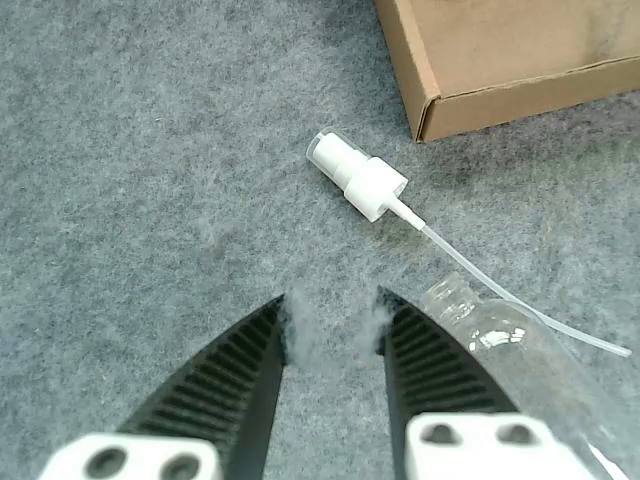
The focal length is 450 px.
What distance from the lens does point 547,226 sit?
0.19 metres

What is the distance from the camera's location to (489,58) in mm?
200

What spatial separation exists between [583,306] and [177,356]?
17.0cm

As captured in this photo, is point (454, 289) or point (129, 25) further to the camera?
point (129, 25)

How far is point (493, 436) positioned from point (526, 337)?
120 millimetres

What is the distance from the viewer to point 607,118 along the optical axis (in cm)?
19.4

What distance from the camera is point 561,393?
0.18 meters

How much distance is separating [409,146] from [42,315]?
0.595ft

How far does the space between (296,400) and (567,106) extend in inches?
6.67

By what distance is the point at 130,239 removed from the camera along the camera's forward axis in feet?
0.68

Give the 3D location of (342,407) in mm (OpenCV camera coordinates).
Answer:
(10, 69, 186)

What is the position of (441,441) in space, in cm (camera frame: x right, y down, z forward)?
(2.1, 3.4, 7.7)

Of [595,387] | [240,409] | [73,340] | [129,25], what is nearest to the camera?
[240,409]

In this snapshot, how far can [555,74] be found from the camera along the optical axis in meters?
0.16

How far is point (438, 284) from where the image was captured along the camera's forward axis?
0.622 feet

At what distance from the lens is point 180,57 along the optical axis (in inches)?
8.56

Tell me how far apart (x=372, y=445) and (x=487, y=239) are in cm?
9.7

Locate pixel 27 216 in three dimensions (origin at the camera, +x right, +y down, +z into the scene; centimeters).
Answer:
(-13.7, -1.1, 21.3)

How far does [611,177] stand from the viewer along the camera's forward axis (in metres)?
0.19

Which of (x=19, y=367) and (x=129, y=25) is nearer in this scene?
(x=19, y=367)

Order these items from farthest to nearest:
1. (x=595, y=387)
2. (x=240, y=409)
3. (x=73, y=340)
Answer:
(x=73, y=340) > (x=595, y=387) > (x=240, y=409)

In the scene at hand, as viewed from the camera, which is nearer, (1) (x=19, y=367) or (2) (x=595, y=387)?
(2) (x=595, y=387)

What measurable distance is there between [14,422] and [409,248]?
0.621 ft
